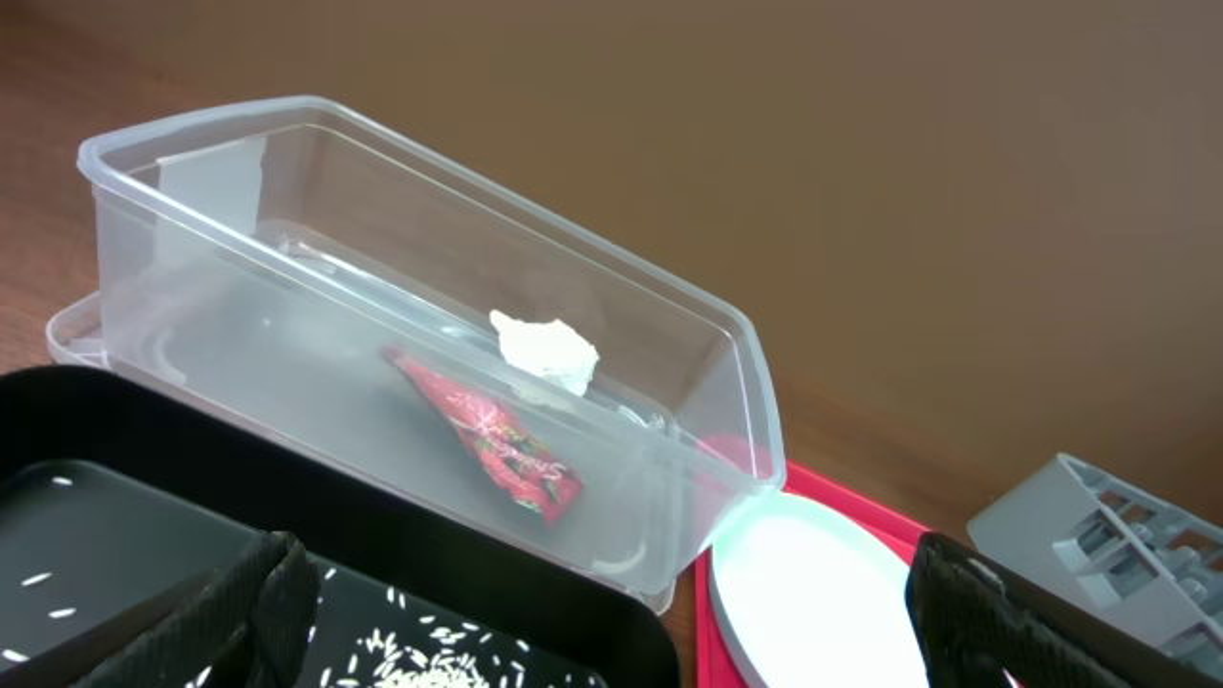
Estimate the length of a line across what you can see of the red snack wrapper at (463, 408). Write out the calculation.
True size ~ 10.0 cm
Edge pixels: (406, 353), (567, 509)
Size in the image = sqrt((567 - 406)**2 + (509 - 353)**2) = 224 px
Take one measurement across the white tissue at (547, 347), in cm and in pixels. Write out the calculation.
True size ~ 6.8 cm
Edge pixels: (492, 322), (593, 369)
Size in the image = sqrt((593 - 492)**2 + (369 - 322)**2) = 111 px
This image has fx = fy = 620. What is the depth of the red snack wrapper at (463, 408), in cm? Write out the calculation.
Distance = focal length * true size / size in the image = 620 * 10.0 / 224 = 27.7 cm
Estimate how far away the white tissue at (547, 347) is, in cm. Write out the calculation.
Distance = focal length * true size / size in the image = 620 * 6.8 / 111 = 38.0 cm
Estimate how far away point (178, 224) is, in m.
0.227
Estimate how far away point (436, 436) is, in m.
0.274
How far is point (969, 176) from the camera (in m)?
0.559
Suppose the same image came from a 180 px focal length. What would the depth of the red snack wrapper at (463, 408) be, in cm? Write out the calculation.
Distance = focal length * true size / size in the image = 180 * 10.0 / 224 = 8.0 cm
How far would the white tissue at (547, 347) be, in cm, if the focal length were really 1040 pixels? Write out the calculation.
Distance = focal length * true size / size in the image = 1040 * 6.8 / 111 = 63.7 cm
